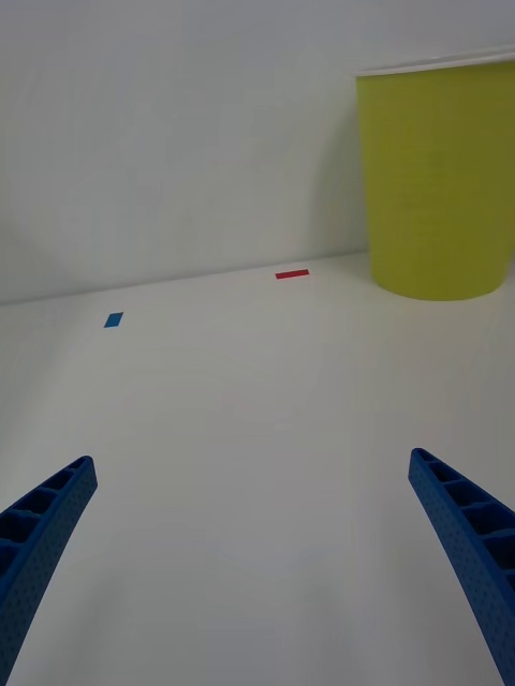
Q: distance from camera to pixel (397, 242)?
1. 47 cm 2. 24 cm
A: 1
Q: distance from camera to pixel (449, 304)?
1. 95 cm 2. 23 cm 3. 47 cm
A: 3
Q: distance from camera to pixel (417, 208)?
1. 16 cm 2. 70 cm 3. 43 cm 4. 26 cm
A: 3
Q: distance from camera to pixel (104, 159)?
1. 21 cm 2. 54 cm 3. 33 cm 4. 87 cm
A: 2
Q: distance from camera to pixel (282, 548)?
1. 25 cm 2. 50 cm
A: 1
Q: distance from camera to pixel (366, 41)?
1. 48 cm 2. 72 cm
A: 1
Q: What's the range from the camera to pixel (402, 80)?
1. 36 cm 2. 76 cm 3. 158 cm
A: 1
Q: what is distance between pixel (397, 242) and pixel (104, 159)
1. 38 cm 2. 18 cm 3. 78 cm 4. 160 cm
A: 1
